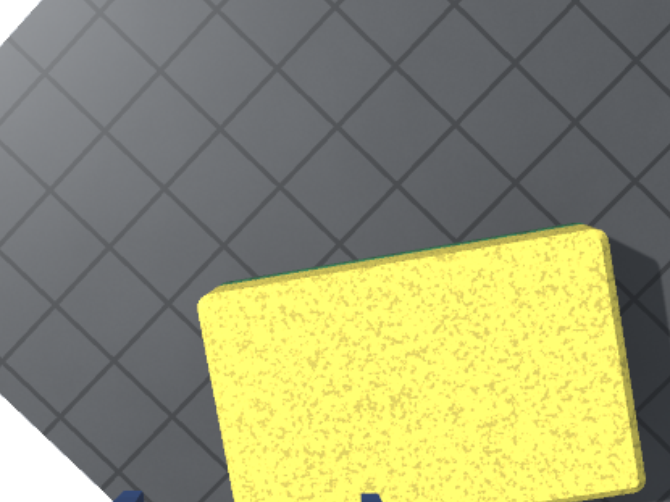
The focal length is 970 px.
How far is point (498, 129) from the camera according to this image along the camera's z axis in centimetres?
23.1

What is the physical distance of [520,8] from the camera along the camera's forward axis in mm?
228

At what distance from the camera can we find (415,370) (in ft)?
0.70

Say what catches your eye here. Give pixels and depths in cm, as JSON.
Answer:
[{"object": "sponge", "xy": [425, 384], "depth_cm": 21.3}]

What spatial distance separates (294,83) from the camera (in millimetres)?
234

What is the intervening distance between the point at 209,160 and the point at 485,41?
0.07 metres

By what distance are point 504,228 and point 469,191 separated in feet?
0.04

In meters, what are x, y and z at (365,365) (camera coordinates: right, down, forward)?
(0.007, 0.025, 0.213)

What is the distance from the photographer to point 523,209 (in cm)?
23.3

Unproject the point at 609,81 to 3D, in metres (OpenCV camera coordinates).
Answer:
(0.065, -0.040, 0.228)

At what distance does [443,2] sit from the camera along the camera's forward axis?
229mm

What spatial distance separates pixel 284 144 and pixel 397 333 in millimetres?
56

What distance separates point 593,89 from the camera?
0.750ft

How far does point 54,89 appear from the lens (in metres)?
0.24

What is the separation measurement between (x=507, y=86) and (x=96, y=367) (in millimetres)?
123
